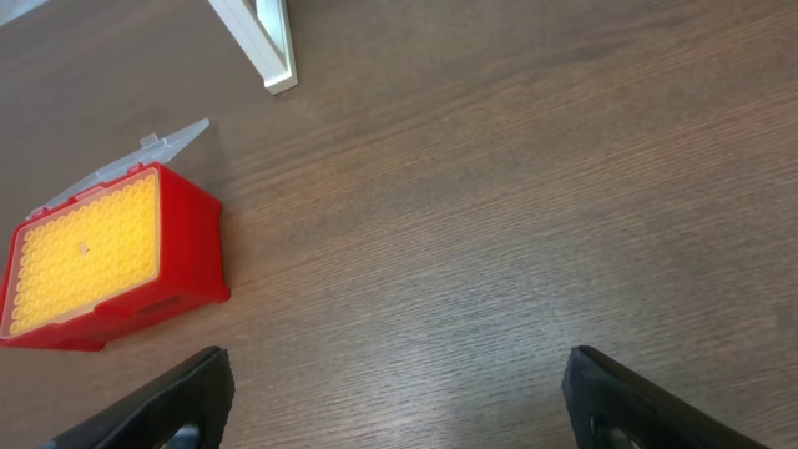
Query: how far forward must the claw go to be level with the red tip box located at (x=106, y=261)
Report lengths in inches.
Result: Estimated 5.2 in.
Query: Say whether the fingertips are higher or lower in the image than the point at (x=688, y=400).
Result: In the image, the fingertips appear higher than the point at (x=688, y=400).
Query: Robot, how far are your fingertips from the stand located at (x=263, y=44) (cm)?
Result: Looks like 28.7 cm.
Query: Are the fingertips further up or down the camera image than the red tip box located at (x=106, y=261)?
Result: The fingertips are further down in the camera image.
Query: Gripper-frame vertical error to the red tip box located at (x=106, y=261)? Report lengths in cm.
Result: It's 6.1 cm down.
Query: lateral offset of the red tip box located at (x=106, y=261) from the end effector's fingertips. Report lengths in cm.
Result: My estimate is 17.9 cm left.
